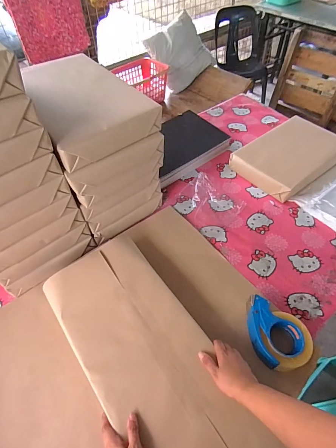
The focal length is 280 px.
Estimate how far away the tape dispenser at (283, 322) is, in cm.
66.9
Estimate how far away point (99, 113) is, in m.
0.656
